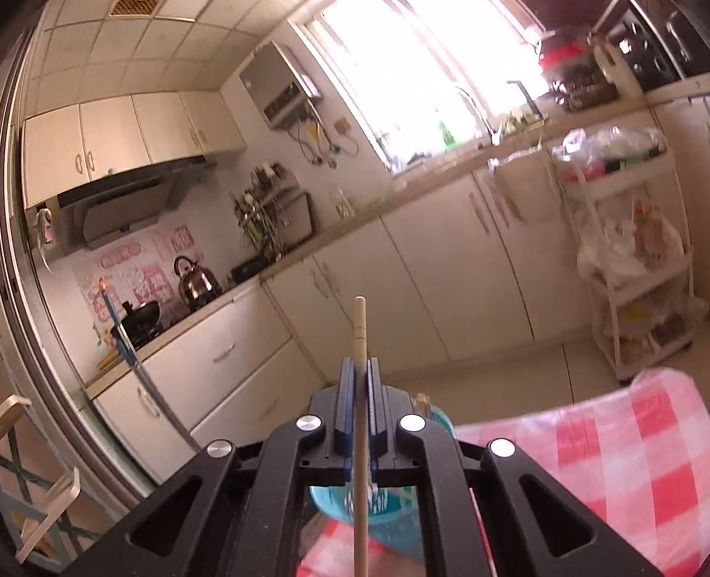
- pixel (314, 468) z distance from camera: 0.06 m
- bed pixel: no bed in view
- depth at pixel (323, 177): 1.63 m
